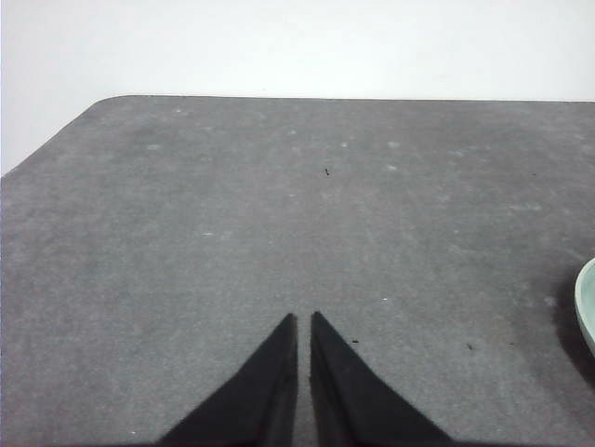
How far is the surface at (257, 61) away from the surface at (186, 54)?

0.110 m

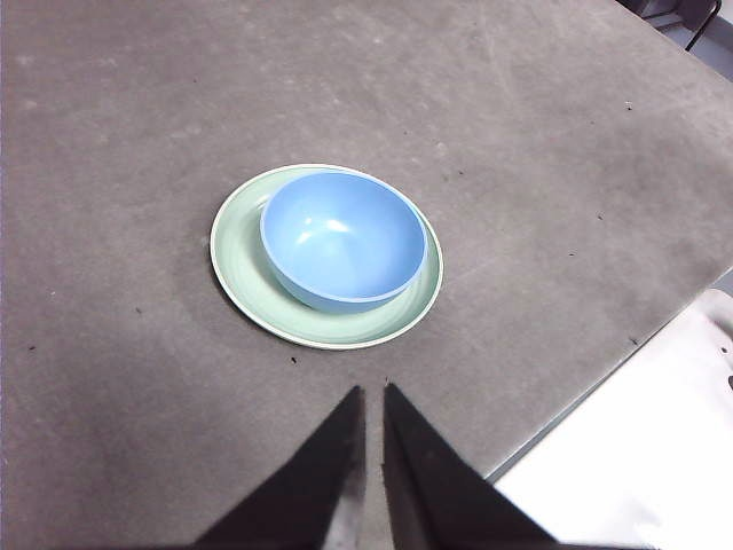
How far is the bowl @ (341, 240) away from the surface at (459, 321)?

0.129 m

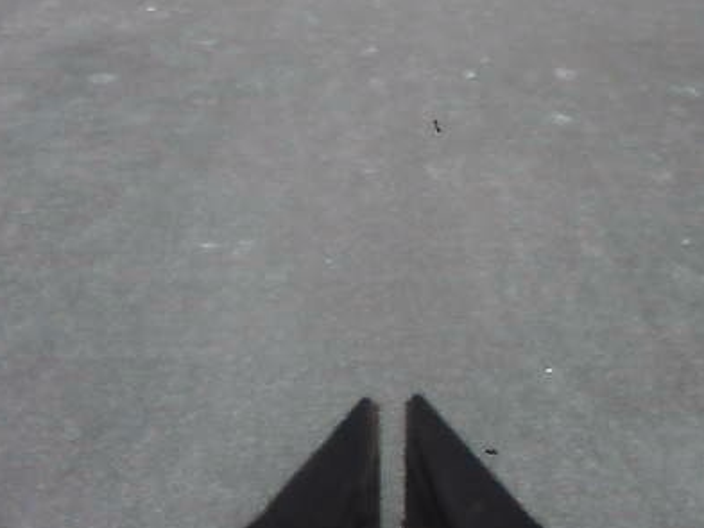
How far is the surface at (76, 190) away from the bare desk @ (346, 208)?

0.135 m

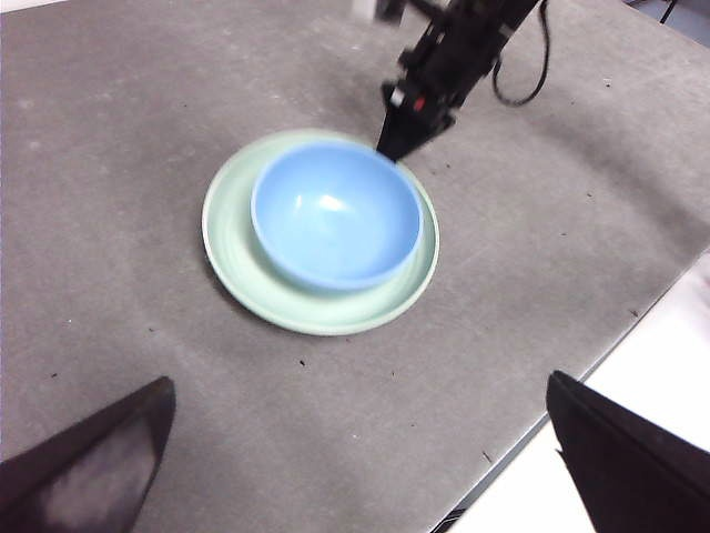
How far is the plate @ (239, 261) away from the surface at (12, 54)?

0.425 m

